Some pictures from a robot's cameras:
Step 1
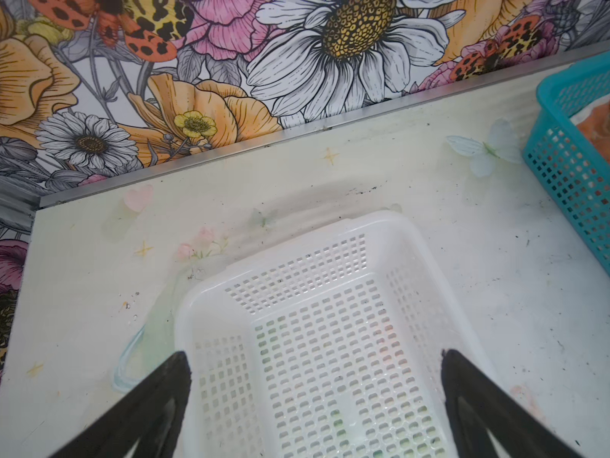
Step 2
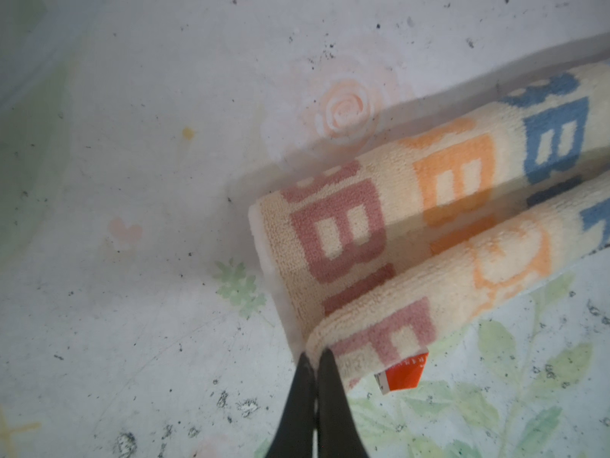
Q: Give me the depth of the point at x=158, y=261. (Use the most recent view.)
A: 14.5cm
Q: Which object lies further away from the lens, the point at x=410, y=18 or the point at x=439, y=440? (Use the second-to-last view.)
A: the point at x=410, y=18
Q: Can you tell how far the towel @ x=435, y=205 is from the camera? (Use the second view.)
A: 12.4cm
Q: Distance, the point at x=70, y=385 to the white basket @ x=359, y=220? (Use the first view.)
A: 43.0cm
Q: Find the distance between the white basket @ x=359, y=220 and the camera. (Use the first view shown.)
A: 27.5cm
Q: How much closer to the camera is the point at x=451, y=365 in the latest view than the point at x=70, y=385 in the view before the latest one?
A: 19.4cm
